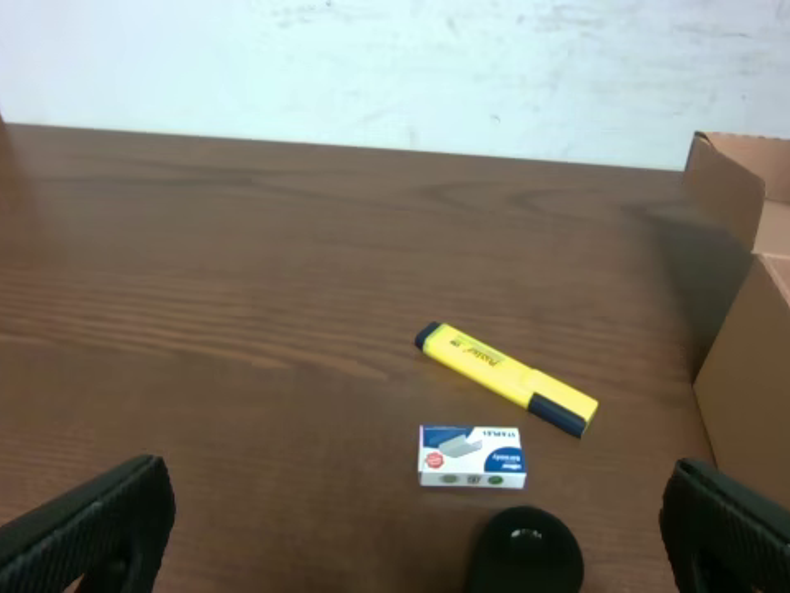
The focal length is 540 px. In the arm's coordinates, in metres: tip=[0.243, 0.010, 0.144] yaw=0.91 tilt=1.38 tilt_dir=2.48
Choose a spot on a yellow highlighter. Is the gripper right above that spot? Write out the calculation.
Yellow highlighter: at (535, 392)
Spot straight below the gripper: below the image
Error right in the image ≈ 0.076 m
Error up in the image ≈ 0.157 m
Image right, in the arm's axes = (cos(yaw), sin(yaw)) = (cos(0.91), sin(0.91)) = (0.614, 0.790)
Image up, in the arm's axes = (-sin(yaw), cos(yaw)) = (-0.790, 0.614)
Move = error right × image right + error up × image up = 0.076 × (0.614, 0.790) + 0.157 × (-0.790, 0.614) = (-0.077, 0.156) m
Goal = tip + move = (0.243, 0.010) + (-0.077, 0.156) = (0.166, 0.166) m
Length of the move = √((-0.077)² + 0.156²) = 0.174 m
Lined up (within 0.02 m)? 0.174 ≥ 0.02, so no
